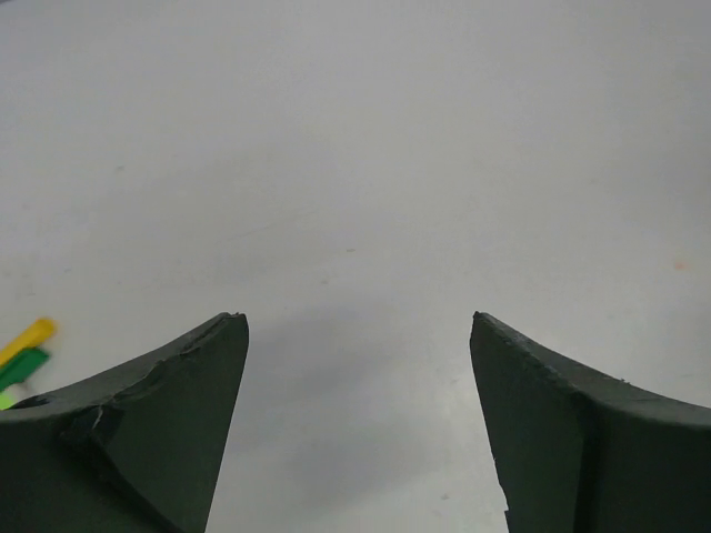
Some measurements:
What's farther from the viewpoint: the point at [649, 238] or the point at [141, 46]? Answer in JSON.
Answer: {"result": "point at [141, 46]"}
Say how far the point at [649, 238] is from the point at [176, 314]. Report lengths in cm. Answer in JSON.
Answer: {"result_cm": 31.3}
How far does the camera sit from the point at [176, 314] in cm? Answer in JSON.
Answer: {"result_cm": 27.7}
